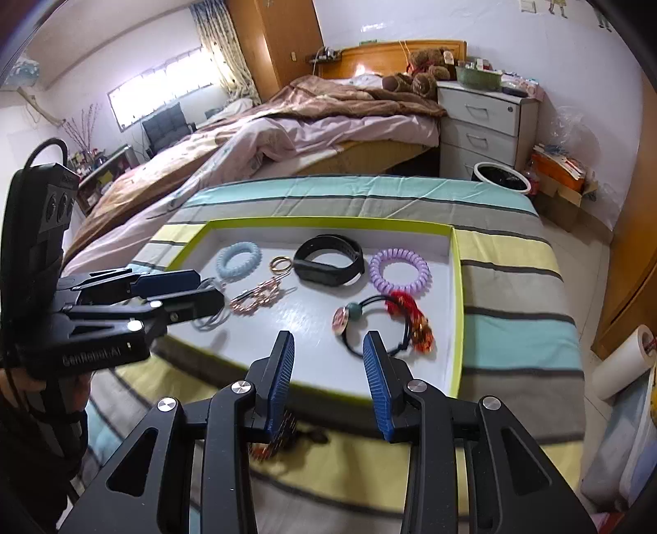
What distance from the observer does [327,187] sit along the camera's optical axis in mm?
344

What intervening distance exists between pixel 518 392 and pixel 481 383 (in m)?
0.031

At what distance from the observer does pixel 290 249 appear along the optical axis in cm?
26.4

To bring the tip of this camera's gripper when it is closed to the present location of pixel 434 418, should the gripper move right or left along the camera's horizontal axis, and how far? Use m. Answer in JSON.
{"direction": "right", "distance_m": 0.031}

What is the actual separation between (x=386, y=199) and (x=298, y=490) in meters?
0.306

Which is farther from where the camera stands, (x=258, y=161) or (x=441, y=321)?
(x=258, y=161)

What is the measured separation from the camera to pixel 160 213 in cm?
57.3

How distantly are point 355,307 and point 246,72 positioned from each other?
2961mm

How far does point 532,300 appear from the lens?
0.533 ft

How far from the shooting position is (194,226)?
36.3 centimetres

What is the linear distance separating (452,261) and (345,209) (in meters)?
0.153

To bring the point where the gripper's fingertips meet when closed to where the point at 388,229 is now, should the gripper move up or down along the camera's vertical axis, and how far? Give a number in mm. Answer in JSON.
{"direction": "up", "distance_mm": 79}

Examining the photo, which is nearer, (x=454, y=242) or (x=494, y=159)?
(x=454, y=242)

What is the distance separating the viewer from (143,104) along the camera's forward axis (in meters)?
1.670

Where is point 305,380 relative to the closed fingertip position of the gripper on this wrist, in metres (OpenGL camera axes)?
(-0.016, -0.037, -0.038)

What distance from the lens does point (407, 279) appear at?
207mm

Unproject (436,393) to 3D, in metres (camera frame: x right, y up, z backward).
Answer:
(0.036, -0.039, -0.071)

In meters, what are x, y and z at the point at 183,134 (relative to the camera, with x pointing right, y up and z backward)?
(-1.427, 1.404, -1.939)

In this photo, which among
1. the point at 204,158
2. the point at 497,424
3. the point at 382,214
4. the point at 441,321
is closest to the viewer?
the point at 497,424

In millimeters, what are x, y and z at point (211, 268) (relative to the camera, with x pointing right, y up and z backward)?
(-134, 8, -275)

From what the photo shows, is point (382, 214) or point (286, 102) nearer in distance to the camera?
point (382, 214)

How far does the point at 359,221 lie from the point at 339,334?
107 millimetres

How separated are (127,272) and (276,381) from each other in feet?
0.586

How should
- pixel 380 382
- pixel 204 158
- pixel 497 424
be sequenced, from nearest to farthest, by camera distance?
pixel 497 424 < pixel 380 382 < pixel 204 158

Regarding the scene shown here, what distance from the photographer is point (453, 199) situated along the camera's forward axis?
274 mm

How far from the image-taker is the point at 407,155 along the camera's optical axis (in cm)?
97.3

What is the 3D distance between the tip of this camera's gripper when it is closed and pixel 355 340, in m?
0.056
